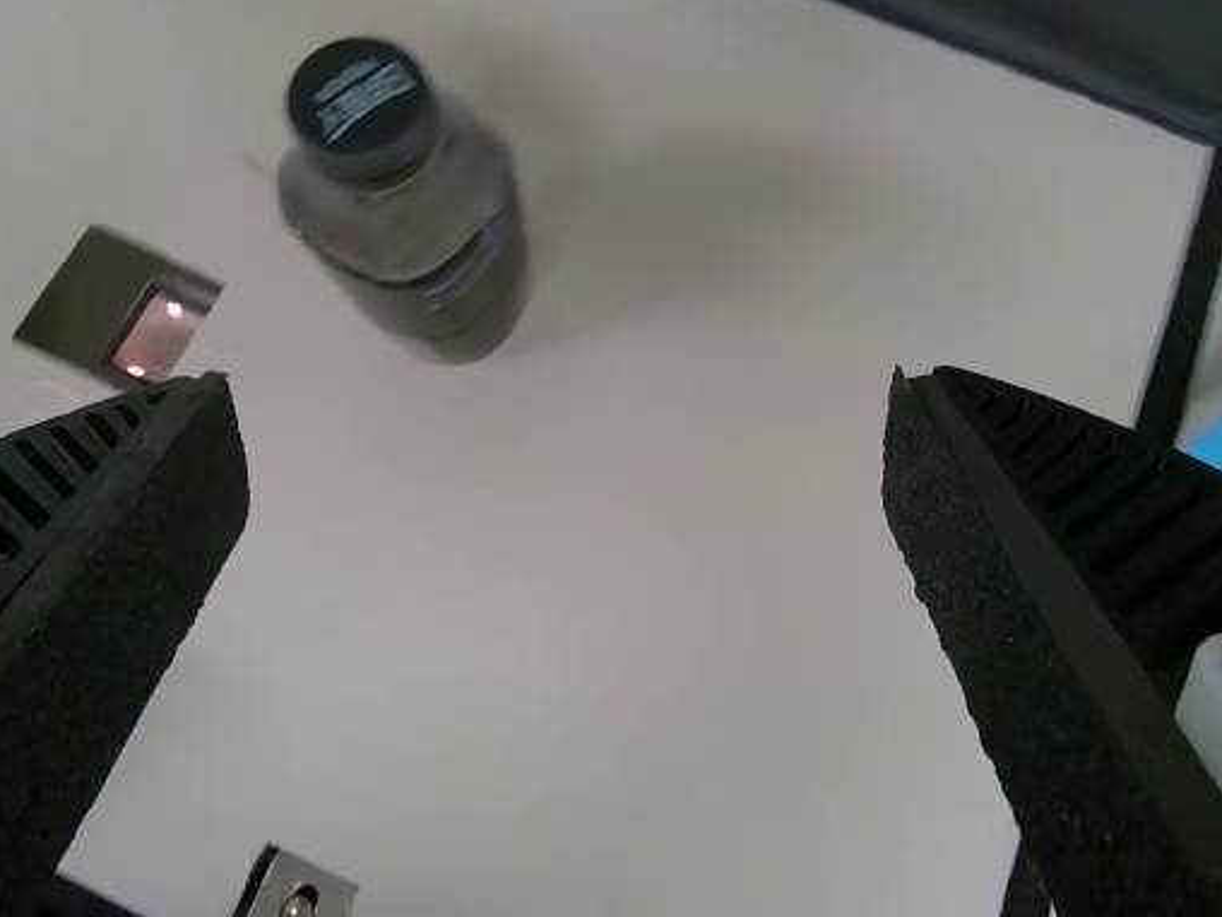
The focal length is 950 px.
Could you tell me the width of the black cap seen at column 357, row 99? In inches, please.
Answer: About 1.5 in across.
Work out how far the bottle seen at column 400, row 193 is from the camera's viewpoint. In inches, please.
Answer: Maybe 10.6 in.
The bottle seen at column 400, row 193 to the black cap seen at column 357, row 99, how far? In inches, please.
Answer: They're about 1.1 in apart.
